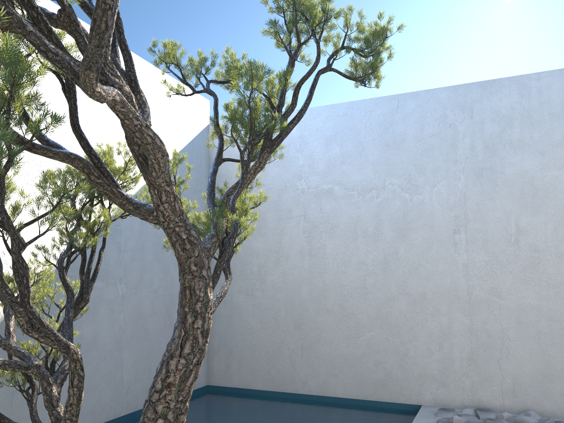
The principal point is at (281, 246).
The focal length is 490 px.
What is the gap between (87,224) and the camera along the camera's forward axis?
246 centimetres

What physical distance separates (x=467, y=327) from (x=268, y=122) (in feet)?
9.41

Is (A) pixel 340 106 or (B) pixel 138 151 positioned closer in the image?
(B) pixel 138 151

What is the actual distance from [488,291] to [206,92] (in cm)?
287

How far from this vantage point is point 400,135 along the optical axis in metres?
4.39

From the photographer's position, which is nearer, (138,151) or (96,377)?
(138,151)

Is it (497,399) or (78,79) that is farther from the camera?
(497,399)

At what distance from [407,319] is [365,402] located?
33.1 inches

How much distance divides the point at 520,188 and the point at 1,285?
12.4ft

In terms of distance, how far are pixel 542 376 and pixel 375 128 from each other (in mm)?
2505

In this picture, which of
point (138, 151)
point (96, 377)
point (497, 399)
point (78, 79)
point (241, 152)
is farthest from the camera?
point (497, 399)

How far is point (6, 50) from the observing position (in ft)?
3.53

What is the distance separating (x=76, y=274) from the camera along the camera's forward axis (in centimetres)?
350

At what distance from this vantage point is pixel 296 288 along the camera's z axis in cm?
470

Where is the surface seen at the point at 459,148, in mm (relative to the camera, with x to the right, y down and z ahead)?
(1518, -839, 4177)

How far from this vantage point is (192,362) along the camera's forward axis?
1682 millimetres

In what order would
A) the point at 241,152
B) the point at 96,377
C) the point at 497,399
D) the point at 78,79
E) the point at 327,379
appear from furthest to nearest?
the point at 327,379
the point at 497,399
the point at 96,377
the point at 241,152
the point at 78,79

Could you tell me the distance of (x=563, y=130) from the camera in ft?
12.7

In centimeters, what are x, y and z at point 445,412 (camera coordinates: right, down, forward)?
(127, 130, 380)

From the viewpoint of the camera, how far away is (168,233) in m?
1.81

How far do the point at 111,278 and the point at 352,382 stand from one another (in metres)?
2.29

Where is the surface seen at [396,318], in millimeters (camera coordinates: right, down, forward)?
(1009, 629, 4300)

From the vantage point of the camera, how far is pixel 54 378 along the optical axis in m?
1.98
